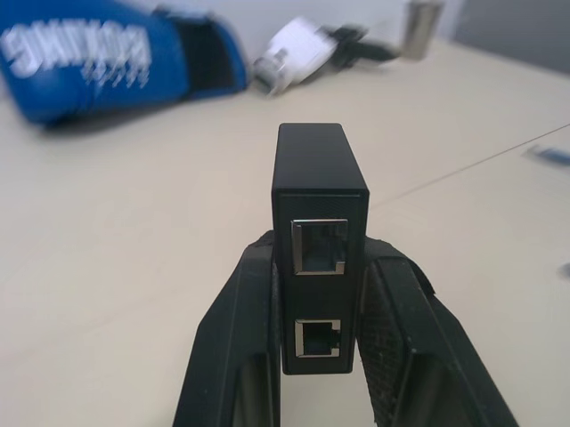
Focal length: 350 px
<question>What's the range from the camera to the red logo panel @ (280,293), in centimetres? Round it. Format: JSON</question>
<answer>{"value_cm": null}</answer>
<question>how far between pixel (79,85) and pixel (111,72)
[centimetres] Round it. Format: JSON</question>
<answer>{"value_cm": 3}</answer>
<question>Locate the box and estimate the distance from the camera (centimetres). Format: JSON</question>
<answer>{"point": [319, 173], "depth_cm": 8}</answer>
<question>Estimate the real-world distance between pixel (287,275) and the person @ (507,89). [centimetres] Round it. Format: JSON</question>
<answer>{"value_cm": null}</answer>
